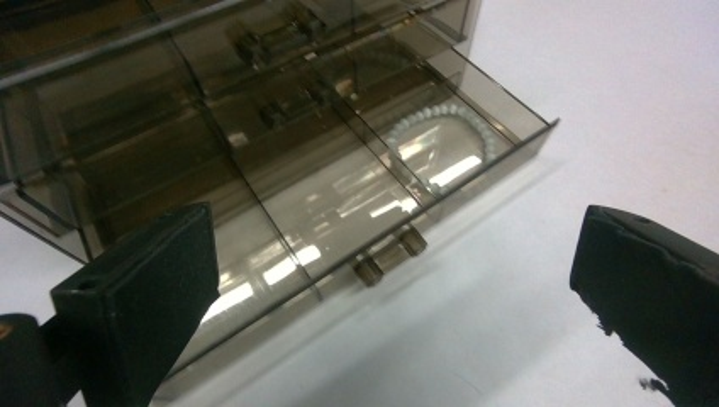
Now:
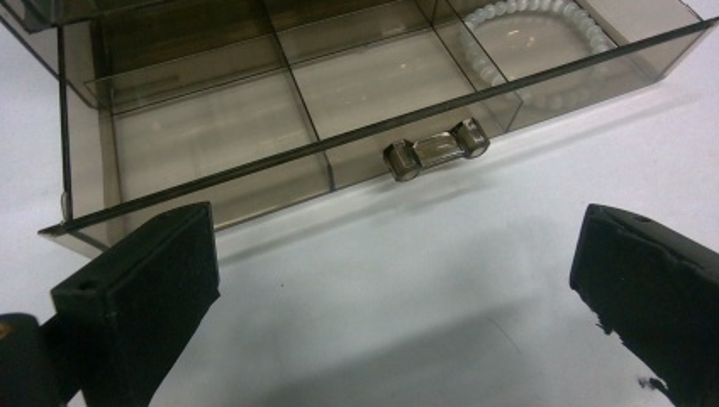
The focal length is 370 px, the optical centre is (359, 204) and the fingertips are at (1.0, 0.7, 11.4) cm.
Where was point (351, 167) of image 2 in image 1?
[333, 283]
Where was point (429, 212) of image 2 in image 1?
[396, 300]
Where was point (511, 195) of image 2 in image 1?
[452, 272]
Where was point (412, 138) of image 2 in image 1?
[373, 252]
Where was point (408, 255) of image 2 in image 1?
[388, 339]
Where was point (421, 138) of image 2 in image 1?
[378, 248]
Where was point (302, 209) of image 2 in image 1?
[302, 320]
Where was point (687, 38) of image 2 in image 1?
[544, 133]
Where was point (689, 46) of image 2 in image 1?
[546, 136]
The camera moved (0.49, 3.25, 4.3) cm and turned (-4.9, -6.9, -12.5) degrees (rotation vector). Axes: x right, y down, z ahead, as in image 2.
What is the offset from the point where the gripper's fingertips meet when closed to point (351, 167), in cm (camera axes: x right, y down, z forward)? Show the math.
Match in image 1: (333, 283)
Lens distortion: small
With the camera's turn undone = (333, 283) rotated by (4.9, 6.9, 12.5) degrees = (365, 248)
Parallax in y = 248 - 167 = 81 px
Pixels from centre = 248 - 204 = 44 px
Depth = (focal length × move down - pixels from centre × move ahead) / parallax = (370 × 3.25 - 44 × 4.3) / 81 = (1202.5 - 189.2) / 81 = 1013.3 / 81 = 12.5 cm
Right of the camera = (x - centre x) × depth / focal length = (351 - 359) × 12.5 / 370 = -0.3 cm
Down from the camera = (y - centre y) × depth / focal length = (167 - 204) × 12.5 / 370 = -1.2 cm
From the fingertips = (right, down, depth) - fingertips = (-0.3, -1.2, 12.5) - (1.0, 0.7, 11.4) = (-1.3, -1.9, 1.1) cm
Would closing now pinch that exact spot? no
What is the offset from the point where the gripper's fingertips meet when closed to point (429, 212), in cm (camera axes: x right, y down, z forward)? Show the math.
Match in image 1: (396, 300)
Lens distortion: small
With the camera's turn undone = (396, 300) rotated by (4.9, 6.9, 12.5) degrees = (422, 279)
Parallax in y = 279 - 212 = 67 px
Pixels from centre = 279 - 204 = 75 px
Depth = (focal length × move down - pixels from centre × move ahead) / parallax = (370 × 3.25 - 75 × 4.3) / 67 = (1202.5 - 322.5) / 67 = 880 / 67 = 13.1 cm
Right of the camera = (x - centre x) × depth / focal length = (429 - 359) × 13.1 / 370 = 2.5 cm
Down from the camera = (y - centre y) × depth / focal length = (212 - 204) × 13.1 / 370 = 0.3 cm
From the fingertips = (right, down, depth) - fingertips = (2.5, 0.3, 13.1) - (1.0, 0.7, 11.4) = (1.5, -0.4, 1.7) cm
Would closing now pinch that exact spot? no
